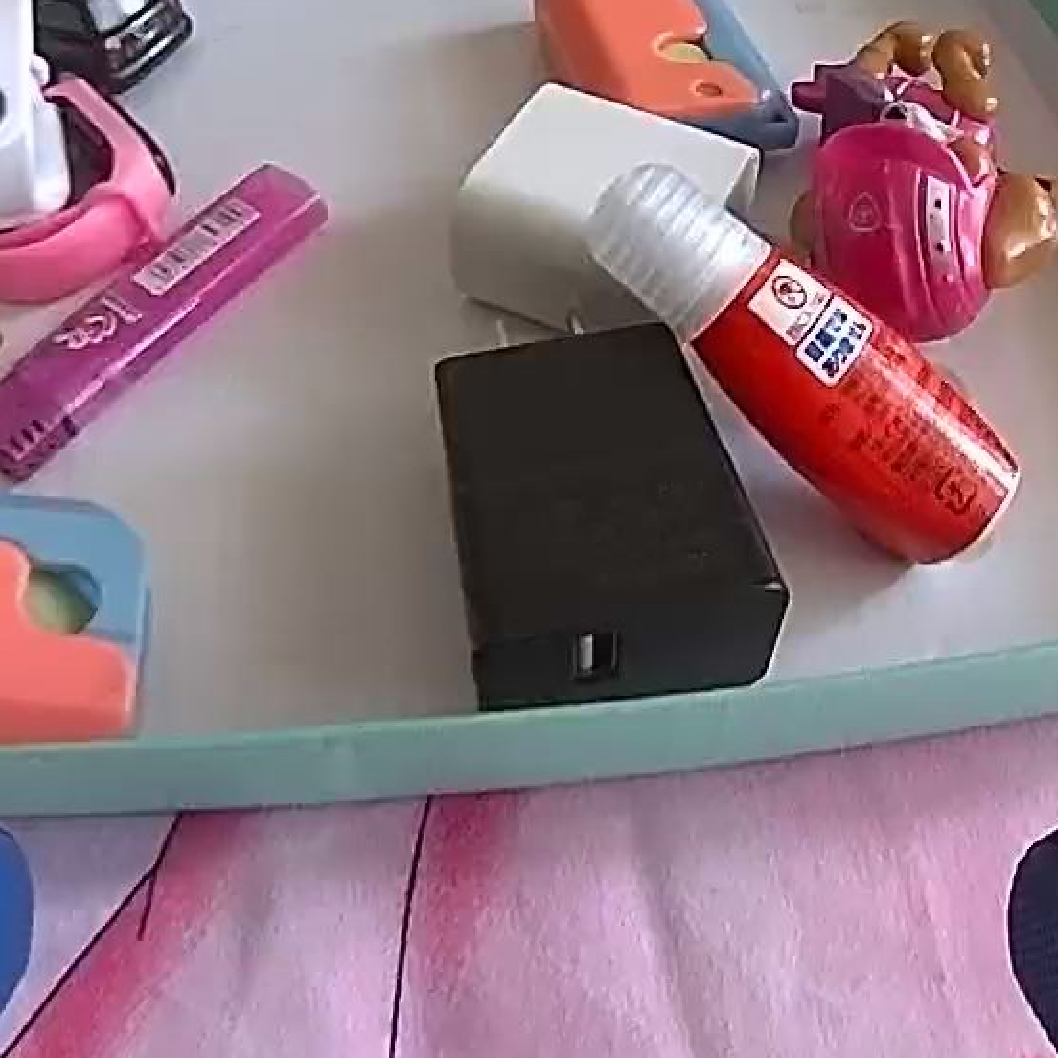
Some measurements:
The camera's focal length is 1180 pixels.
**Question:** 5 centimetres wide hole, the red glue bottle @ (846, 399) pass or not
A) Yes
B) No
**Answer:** A) Yes

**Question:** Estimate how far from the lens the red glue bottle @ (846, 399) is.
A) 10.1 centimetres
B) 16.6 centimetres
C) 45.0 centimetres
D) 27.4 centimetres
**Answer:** B) 16.6 centimetres

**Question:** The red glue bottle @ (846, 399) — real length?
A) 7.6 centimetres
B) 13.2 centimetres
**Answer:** A) 7.6 centimetres

